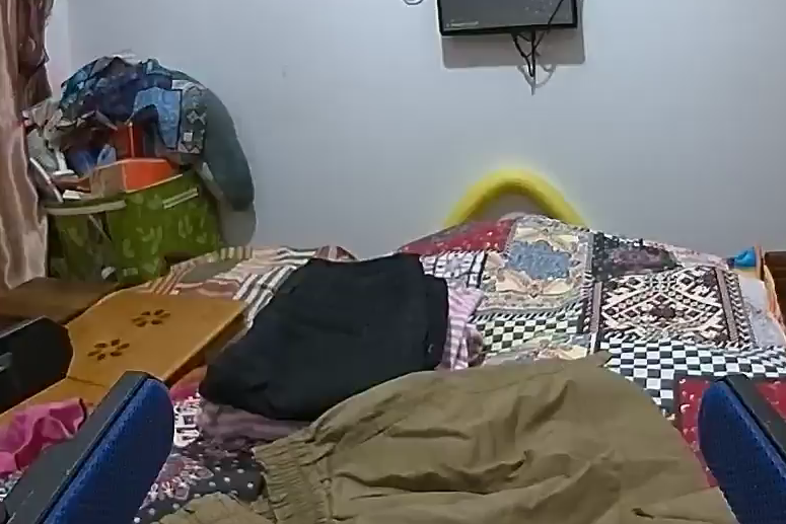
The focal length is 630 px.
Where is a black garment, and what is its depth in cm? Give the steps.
Location: (340, 330)
Opposite edges: (200, 387), (444, 284)
Size in the image = √((444 - 200)² + (387 - 284)²) = 265 px
Actual size ≈ 29.8 cm
Distance from the camera = focal length · actual size / size in the image = 630 · 29.8 / 265 = 70.8 cm
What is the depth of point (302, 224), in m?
2.080
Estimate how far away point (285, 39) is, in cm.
192.7
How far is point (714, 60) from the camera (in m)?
1.638
